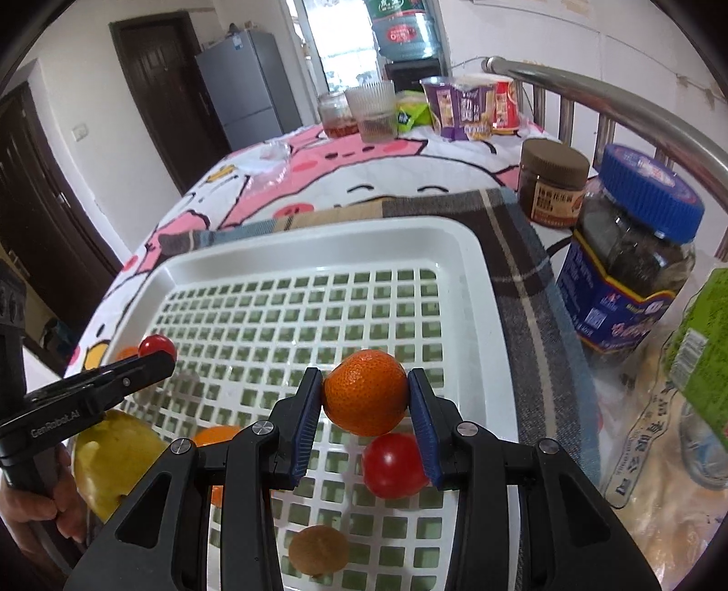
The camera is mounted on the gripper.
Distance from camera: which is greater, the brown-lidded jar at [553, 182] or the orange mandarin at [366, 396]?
the brown-lidded jar

